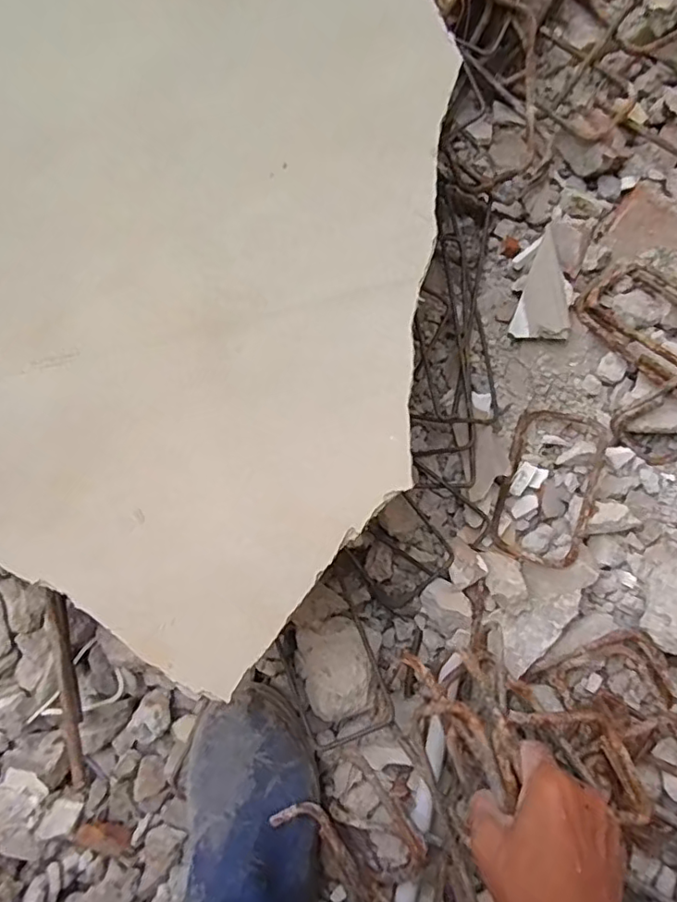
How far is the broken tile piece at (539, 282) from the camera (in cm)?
57.7
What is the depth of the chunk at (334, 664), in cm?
51.1
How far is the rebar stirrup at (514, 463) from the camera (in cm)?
55.1
